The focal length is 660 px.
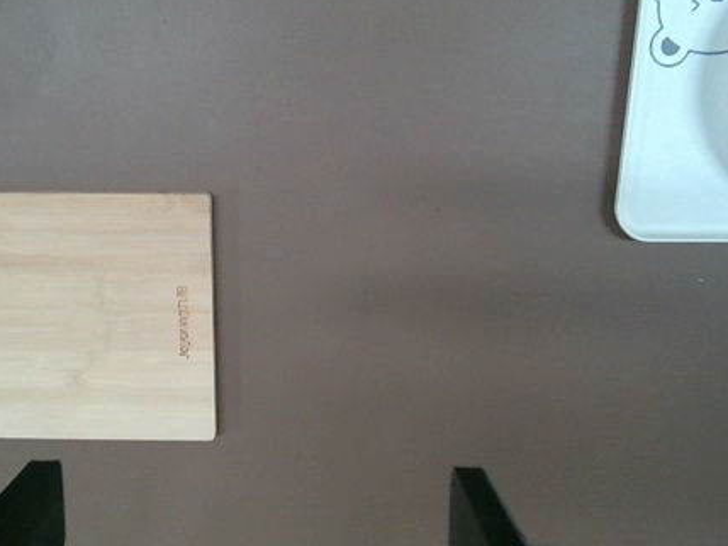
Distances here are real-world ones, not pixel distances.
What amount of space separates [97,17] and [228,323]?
0.29 metres

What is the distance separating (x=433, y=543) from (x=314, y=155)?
1.360ft

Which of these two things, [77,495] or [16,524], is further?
[77,495]

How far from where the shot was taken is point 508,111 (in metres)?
0.59

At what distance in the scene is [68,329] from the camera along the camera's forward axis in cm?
58.4

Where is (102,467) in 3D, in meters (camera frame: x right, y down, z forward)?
(-0.259, 0.193, 0.633)

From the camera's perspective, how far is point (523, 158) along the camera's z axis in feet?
1.97

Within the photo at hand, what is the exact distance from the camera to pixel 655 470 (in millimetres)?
694

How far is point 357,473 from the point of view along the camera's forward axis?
66.2 cm

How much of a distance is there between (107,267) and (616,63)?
483mm

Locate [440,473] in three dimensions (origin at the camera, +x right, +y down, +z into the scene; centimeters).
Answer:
(7.4, 20.0, 67.1)

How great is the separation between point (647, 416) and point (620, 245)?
0.18 meters

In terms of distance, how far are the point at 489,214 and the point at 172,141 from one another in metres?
0.29

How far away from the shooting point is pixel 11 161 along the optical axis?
21.66 inches

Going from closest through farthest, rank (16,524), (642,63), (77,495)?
1. (16,524)
2. (642,63)
3. (77,495)

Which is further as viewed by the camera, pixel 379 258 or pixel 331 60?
pixel 379 258

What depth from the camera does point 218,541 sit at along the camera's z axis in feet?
2.19

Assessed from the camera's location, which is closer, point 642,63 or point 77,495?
point 642,63

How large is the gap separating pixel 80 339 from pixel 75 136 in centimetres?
18.6

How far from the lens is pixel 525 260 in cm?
62.5

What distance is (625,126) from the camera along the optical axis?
60.0 centimetres

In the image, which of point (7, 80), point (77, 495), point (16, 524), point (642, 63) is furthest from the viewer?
point (77, 495)

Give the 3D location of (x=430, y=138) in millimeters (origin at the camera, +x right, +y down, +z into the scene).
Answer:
(57, -120, 587)
